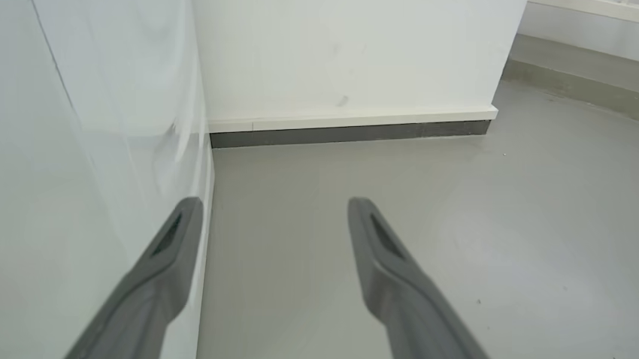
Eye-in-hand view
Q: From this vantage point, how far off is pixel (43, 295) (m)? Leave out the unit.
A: 0.266
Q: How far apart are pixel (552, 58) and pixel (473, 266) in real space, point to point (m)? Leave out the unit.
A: 0.960
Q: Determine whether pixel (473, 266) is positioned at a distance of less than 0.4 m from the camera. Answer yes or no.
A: No
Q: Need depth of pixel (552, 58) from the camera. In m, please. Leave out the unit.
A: 1.297
